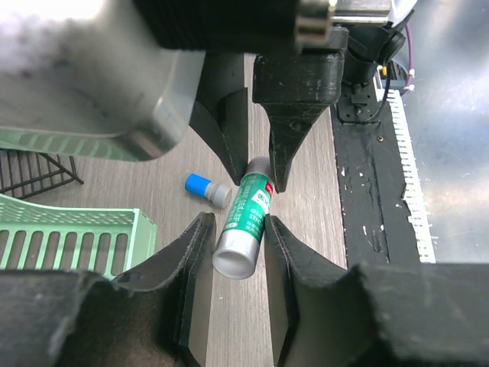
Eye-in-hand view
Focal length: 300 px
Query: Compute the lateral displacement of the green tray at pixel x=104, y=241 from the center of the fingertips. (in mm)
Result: 193 to the left
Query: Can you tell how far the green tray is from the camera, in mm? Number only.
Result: 417
